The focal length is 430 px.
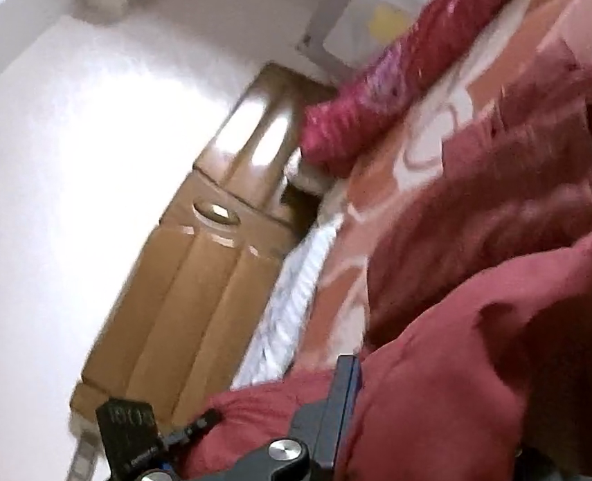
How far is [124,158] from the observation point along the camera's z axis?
5.362ft

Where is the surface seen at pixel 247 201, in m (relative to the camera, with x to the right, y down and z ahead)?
(-0.190, -0.149, 1.646)

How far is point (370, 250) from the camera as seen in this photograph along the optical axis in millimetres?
870

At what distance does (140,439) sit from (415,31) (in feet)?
3.87

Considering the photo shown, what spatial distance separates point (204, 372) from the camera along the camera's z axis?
1.35 m

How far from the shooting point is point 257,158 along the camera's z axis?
174.6cm

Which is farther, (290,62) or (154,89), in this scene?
(290,62)

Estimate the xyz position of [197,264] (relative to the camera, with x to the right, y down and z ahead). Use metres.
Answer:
(-0.354, 0.083, 1.503)

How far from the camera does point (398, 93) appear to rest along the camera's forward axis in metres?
1.16

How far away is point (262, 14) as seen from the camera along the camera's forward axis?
7.104ft

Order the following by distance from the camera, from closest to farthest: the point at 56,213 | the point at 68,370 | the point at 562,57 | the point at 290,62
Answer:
the point at 562,57 → the point at 68,370 → the point at 56,213 → the point at 290,62

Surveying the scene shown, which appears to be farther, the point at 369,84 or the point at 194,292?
the point at 194,292

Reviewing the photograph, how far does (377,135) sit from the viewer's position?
130.4 centimetres

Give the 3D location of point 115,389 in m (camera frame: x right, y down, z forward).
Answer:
(-0.612, 0.470, 1.257)

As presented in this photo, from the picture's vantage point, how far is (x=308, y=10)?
2278mm

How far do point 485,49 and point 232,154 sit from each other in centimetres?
114.1

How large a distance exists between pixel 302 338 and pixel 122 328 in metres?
0.69

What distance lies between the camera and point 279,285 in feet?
4.60

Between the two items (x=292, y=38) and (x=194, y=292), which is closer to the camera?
(x=194, y=292)

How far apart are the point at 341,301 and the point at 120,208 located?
104.9 cm

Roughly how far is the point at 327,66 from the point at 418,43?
98.0cm

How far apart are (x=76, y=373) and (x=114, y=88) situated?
47.70 inches

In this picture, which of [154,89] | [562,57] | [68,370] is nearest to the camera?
[562,57]
